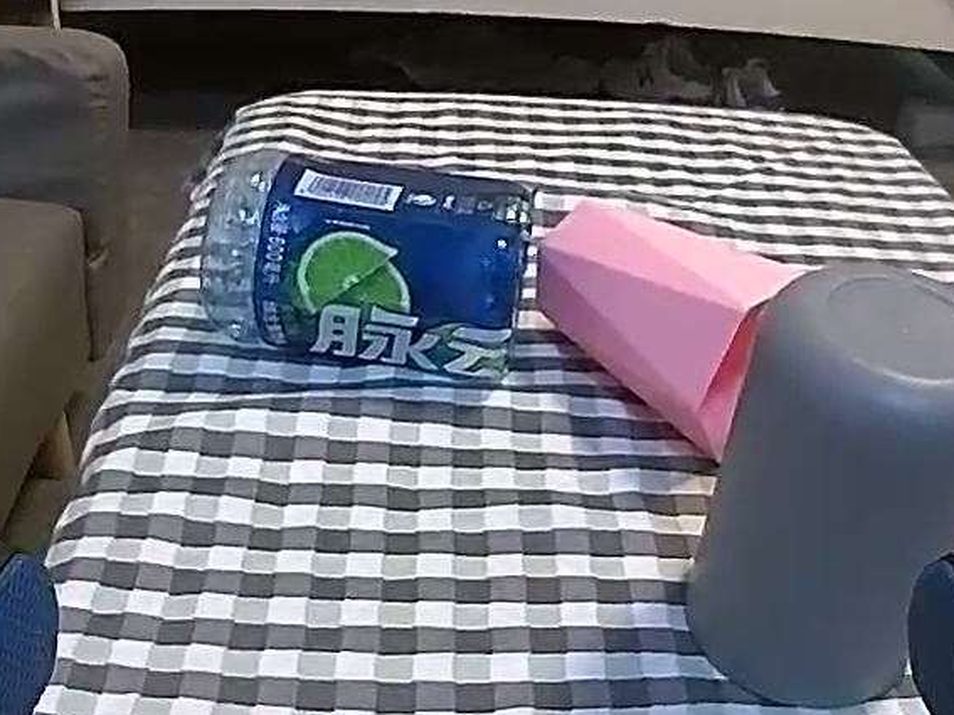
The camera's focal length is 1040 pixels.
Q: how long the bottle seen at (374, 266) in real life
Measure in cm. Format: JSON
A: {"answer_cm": 11.1}
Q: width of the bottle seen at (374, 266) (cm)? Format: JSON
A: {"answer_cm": 7.0}
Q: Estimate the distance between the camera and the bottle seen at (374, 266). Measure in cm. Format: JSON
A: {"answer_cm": 34.2}
